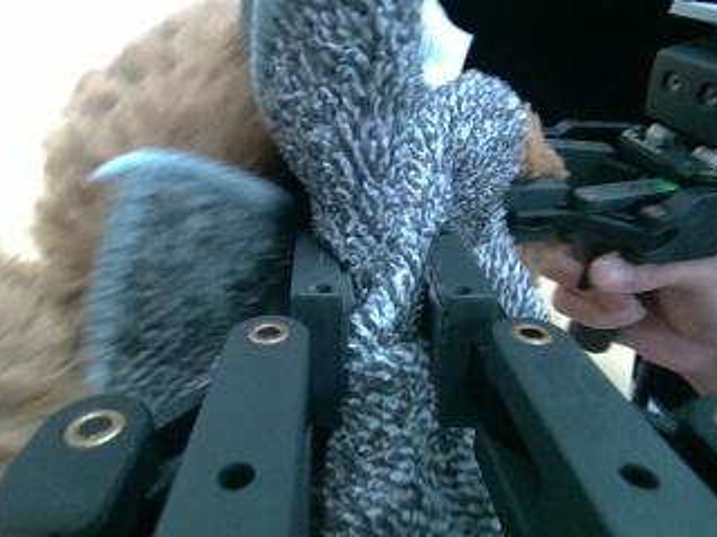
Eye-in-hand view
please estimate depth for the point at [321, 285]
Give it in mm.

About 84 millimetres

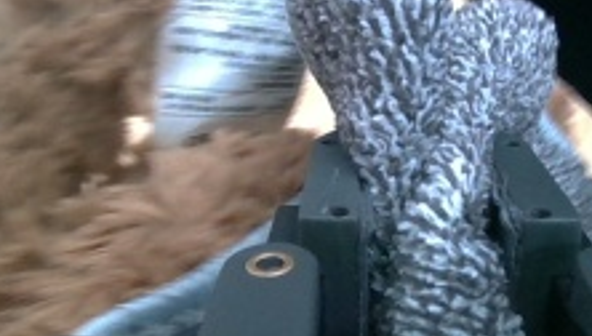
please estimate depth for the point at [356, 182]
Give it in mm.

About 91 millimetres

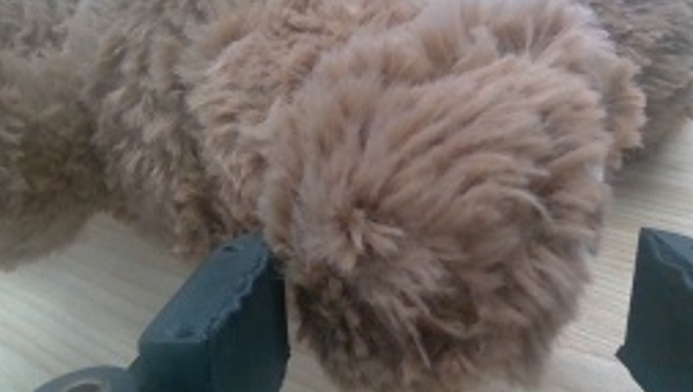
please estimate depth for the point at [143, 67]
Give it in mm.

About 161 millimetres

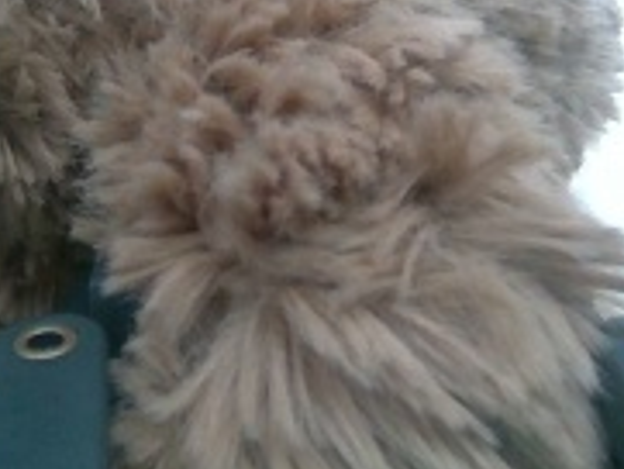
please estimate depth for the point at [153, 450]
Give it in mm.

About 67 millimetres

